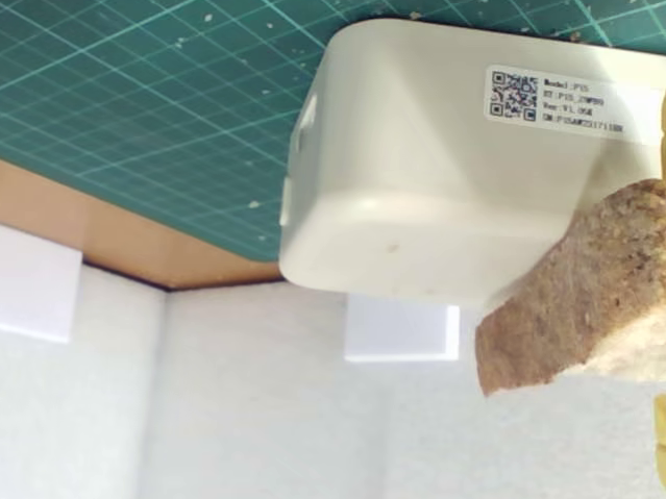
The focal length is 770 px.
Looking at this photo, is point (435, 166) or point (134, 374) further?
point (134, 374)

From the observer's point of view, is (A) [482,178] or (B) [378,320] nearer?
(A) [482,178]

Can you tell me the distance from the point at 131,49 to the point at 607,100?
0.156 meters

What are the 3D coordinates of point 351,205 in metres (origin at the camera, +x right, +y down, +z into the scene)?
(0.006, -0.013, 0.235)

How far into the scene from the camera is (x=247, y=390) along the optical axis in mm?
548

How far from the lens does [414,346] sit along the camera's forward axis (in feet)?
1.519

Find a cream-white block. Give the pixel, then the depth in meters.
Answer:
[434,183], 0.233 meters

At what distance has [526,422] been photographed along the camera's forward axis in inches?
16.78

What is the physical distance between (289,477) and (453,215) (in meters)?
0.323

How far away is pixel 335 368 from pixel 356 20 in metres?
0.302

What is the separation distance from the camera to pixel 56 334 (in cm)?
51.7

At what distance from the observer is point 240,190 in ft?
1.290

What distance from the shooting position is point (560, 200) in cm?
24.0

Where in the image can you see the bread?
(664, 289)

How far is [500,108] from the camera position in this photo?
241 mm

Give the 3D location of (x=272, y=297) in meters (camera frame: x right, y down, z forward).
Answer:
(-0.043, 0.035, 0.559)

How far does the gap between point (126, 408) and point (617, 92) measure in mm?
444

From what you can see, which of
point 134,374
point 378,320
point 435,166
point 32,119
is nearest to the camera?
point 435,166

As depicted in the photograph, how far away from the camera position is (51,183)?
1.335 ft
